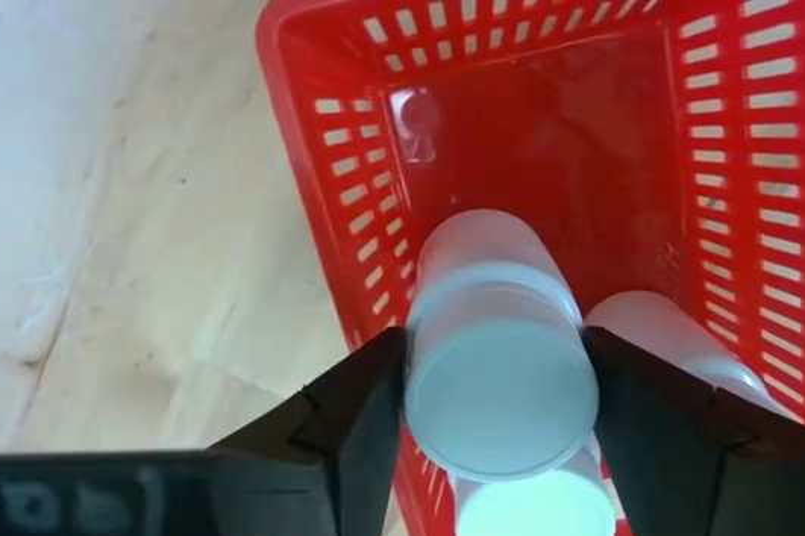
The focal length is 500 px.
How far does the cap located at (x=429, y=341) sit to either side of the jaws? Left by 1.5 centimeters.
